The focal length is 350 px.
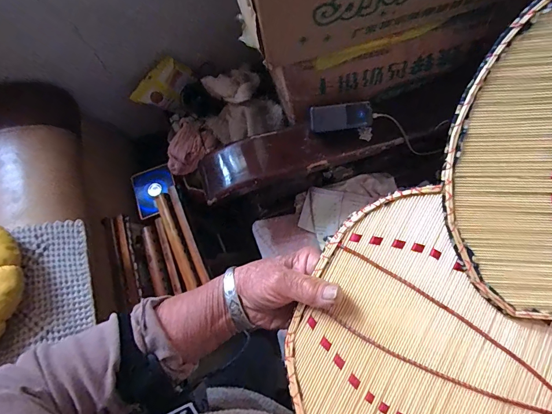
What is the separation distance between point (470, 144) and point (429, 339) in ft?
0.517

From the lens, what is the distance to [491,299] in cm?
27.1

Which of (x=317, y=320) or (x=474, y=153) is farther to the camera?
(x=317, y=320)

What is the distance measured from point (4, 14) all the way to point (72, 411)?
38.50 inches

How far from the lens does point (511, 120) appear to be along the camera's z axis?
255 millimetres

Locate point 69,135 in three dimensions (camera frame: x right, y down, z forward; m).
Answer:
(-0.546, -0.192, 0.957)

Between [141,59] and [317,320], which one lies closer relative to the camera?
[317,320]

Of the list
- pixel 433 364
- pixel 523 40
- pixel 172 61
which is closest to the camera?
pixel 523 40

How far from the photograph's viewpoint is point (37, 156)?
865 millimetres

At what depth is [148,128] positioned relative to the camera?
124.1 cm

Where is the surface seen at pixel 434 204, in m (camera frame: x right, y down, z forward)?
(0.135, -0.002, 0.290)

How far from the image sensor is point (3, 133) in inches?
33.63

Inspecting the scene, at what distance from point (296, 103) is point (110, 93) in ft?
2.005

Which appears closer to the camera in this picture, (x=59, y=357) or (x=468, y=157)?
(x=468, y=157)

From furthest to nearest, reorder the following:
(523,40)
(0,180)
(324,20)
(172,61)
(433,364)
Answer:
(172,61) > (0,180) > (324,20) > (433,364) > (523,40)

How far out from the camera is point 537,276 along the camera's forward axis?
0.269 meters

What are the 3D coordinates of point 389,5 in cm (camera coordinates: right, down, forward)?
(18.0, -31.9, 52.4)

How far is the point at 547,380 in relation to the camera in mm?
275

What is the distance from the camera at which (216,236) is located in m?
1.154

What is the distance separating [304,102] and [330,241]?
50.0 cm

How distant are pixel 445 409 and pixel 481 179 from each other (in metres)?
0.179

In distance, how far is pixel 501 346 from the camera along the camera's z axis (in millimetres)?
273

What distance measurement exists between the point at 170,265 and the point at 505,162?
877mm
